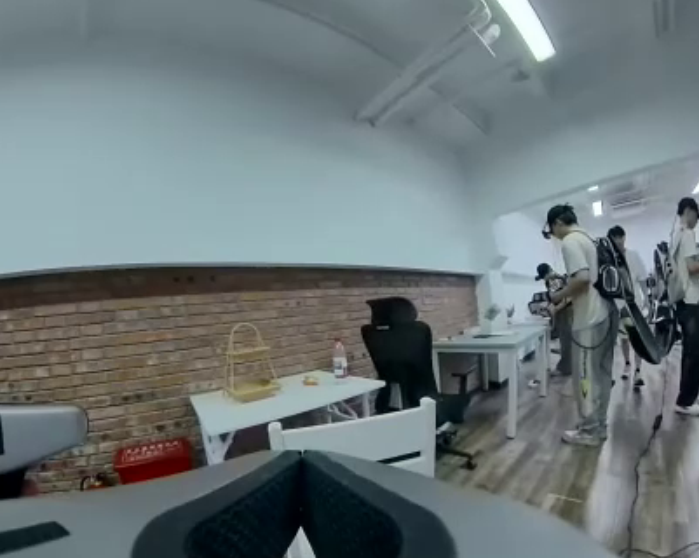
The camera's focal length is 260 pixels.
Q1. how far behind the spot at pixel (131, 408), depth-wise, is the spot at pixel (185, 112) in m? No need to be exact.
A1. ~0.39 metres

Q2. how far behind the spot at pixel (154, 110), depth-wise, is the spot at pixel (478, 454) in m? No need to be exact.
A2. ~0.42 metres

Q3. how far behind the spot at pixel (96, 295), depth-wise, is the spot at pixel (492, 299) in m? No need to be exact.
A3. ~2.13 metres

Q4. Taking depth into account, what's the distance between the spot at pixel (131, 408) and the spot at pixel (185, 112) in m? No need to be exact.
A4. ~1.70 metres

Q5. Tell me the distance between the camera and the spot at pixel (166, 433). (in m) No need to be exact.
A5. ~0.98 metres

Q6. distance the spot at pixel (478, 454) and the spot at pixel (96, 295)
(in m) No need to be exact.
A6. ~2.58 metres

